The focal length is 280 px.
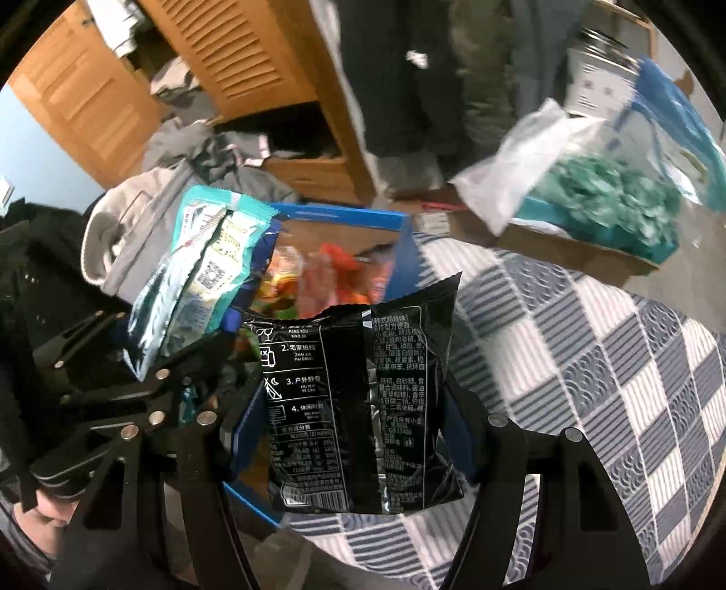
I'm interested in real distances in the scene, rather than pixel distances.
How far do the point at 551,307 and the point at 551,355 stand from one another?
0.183 ft

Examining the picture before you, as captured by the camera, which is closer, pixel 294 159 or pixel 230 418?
pixel 230 418

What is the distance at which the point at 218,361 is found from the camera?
0.148 metres

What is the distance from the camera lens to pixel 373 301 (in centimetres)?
27.1

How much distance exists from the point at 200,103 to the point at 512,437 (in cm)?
115.1

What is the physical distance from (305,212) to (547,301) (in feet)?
0.996

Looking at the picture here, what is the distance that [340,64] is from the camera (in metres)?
0.392

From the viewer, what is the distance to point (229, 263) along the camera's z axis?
0.498ft

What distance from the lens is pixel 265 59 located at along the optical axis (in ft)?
1.511

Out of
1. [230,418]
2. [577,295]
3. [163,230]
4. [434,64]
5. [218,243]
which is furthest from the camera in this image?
[163,230]

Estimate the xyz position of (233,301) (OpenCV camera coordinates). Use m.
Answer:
(-0.070, 0.005, 0.156)

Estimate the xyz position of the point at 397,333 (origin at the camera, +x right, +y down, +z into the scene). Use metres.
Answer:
(0.015, 0.013, 0.088)

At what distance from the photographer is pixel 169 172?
0.509 metres

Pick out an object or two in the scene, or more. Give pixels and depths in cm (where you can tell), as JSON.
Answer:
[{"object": "black printed snack bag", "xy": [359, 408], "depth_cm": 9.0}, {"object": "blue-and-white checked bed cover", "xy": [589, 362]}]

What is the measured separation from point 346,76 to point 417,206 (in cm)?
41.7

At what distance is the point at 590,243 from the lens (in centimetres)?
33.0

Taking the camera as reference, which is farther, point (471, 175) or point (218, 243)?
point (471, 175)

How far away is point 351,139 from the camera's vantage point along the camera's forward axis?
0.686 m
